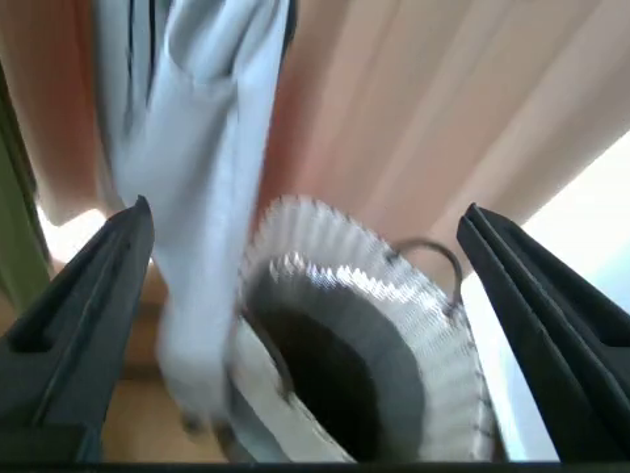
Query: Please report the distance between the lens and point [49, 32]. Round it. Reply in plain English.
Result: From where the picture was taken, point [49, 32] is about 24 inches away.
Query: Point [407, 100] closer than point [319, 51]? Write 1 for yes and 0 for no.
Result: 0
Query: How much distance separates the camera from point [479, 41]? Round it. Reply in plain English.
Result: The distance between the lens and point [479, 41] is 31 inches.
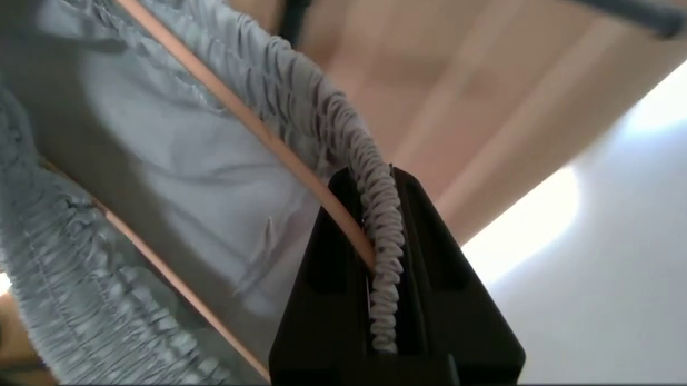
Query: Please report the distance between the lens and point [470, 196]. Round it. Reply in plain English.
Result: From where the picture was taken, point [470, 196] is about 39 inches away.
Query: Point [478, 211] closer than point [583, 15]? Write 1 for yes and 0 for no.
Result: 0
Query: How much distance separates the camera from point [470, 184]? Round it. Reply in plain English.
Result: The distance between the lens and point [470, 184] is 37 inches.
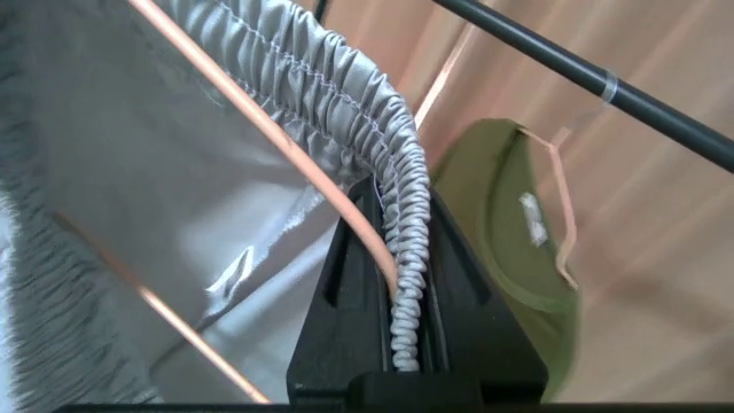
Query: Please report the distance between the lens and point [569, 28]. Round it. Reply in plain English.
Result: From where the picture was taken, point [569, 28] is about 20 inches away.
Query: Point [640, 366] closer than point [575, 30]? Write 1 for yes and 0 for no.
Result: 0
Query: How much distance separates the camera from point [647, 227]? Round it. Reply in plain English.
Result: The distance between the lens and point [647, 227] is 22 inches.
